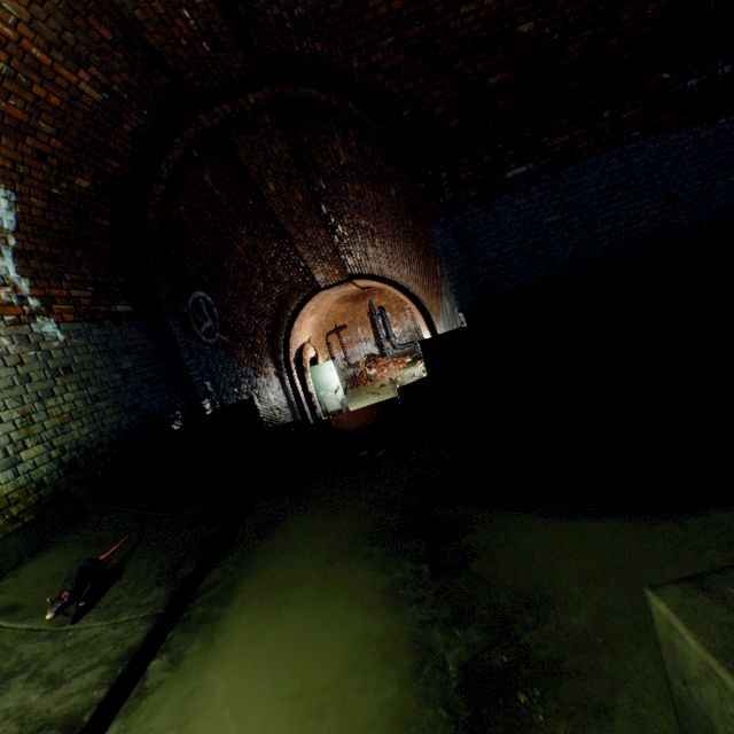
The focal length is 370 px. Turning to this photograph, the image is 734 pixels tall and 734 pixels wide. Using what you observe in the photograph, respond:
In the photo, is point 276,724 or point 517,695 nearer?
point 517,695

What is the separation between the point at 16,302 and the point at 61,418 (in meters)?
1.17

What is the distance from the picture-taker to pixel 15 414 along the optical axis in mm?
3191

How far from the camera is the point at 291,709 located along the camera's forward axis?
4.98 feet

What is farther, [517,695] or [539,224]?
[539,224]

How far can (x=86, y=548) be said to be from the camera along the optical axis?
300 cm

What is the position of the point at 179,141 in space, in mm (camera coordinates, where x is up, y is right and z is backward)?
(3130, -2605, -5098)

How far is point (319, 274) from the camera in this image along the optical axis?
377 inches

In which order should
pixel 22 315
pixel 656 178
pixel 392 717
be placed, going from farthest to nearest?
pixel 656 178 > pixel 22 315 > pixel 392 717

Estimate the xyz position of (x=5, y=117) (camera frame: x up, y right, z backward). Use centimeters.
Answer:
(227, -329, -334)

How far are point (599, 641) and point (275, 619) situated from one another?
1591 mm

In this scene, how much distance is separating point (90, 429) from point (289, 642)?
331 cm

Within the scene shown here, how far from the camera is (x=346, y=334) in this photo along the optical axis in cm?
1898

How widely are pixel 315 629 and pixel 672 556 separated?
1.61 m

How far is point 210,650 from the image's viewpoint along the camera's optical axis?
6.48 feet

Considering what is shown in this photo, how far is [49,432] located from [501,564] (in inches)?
157

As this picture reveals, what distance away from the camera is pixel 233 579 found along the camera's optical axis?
253cm

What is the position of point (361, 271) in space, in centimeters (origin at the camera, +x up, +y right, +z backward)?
(261, -14, -999)

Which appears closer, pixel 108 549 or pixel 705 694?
pixel 705 694

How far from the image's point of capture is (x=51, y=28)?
10.7 ft

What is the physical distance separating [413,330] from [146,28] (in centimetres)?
1736

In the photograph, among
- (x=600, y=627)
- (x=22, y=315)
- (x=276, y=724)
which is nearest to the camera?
(x=600, y=627)

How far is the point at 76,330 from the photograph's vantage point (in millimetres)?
4070
